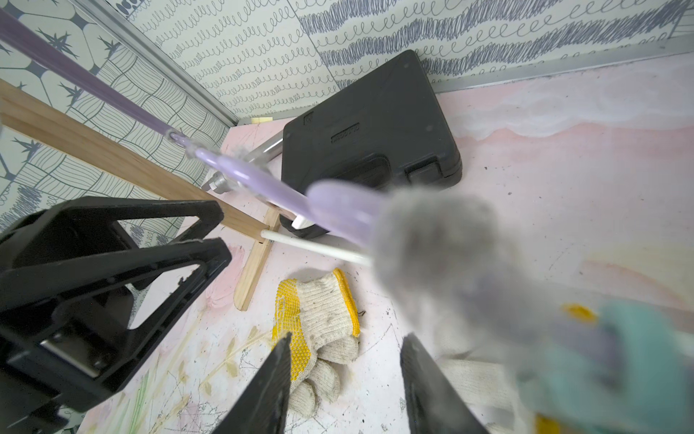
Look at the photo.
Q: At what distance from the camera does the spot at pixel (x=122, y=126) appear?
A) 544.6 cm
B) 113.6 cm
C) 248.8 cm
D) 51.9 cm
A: D
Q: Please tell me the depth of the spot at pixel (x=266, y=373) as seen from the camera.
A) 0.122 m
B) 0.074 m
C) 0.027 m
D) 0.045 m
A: B
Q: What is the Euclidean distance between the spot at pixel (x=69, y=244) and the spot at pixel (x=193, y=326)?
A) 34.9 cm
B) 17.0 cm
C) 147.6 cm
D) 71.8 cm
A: A
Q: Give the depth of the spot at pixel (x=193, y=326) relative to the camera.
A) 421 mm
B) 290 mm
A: A
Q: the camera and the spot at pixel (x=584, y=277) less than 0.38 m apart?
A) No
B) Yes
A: B
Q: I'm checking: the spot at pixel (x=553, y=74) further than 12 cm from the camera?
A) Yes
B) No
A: A
